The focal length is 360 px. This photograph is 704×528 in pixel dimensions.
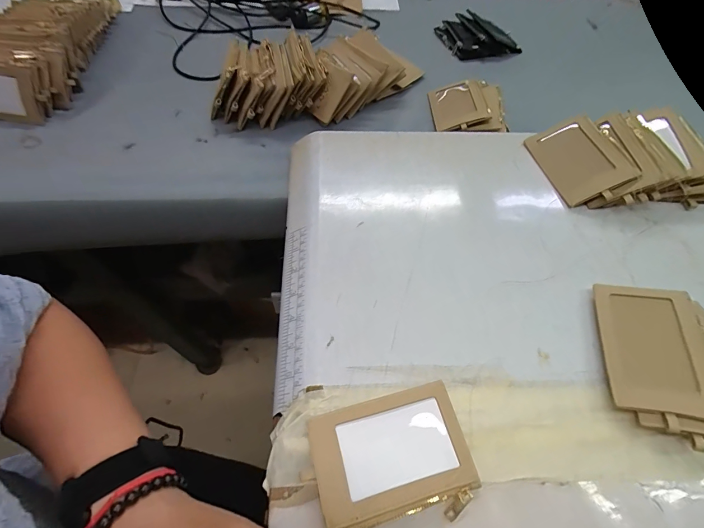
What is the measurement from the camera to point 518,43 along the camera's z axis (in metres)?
0.647

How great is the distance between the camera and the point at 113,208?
0.424 meters

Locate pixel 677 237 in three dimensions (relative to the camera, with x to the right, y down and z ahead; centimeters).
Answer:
(35.0, -2.9, 37.8)

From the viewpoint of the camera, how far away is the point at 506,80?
622mm

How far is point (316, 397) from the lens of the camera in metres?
0.289

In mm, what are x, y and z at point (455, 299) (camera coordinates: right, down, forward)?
(97, 33, 337)

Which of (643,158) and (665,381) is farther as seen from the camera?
(643,158)

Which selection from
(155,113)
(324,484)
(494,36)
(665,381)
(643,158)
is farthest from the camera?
(494,36)

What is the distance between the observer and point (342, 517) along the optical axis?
0.788 ft

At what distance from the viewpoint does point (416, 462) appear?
0.259 metres

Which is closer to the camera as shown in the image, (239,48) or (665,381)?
(665,381)

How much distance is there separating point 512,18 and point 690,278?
2.007ft

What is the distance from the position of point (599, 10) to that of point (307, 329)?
3.037 feet

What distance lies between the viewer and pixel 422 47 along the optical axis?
0.640 m

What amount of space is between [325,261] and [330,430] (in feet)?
0.498

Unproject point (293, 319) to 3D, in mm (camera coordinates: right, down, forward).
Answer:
(-54, 51, 333)

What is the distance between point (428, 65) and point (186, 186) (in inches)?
18.10

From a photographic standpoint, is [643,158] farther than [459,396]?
Yes

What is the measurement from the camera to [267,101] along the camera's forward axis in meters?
0.486

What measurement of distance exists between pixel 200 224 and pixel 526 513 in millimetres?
438

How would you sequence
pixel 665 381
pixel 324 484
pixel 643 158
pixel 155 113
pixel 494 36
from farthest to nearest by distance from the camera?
1. pixel 494 36
2. pixel 155 113
3. pixel 643 158
4. pixel 665 381
5. pixel 324 484

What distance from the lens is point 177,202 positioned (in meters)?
0.432

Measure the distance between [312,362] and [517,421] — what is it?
16.8 cm
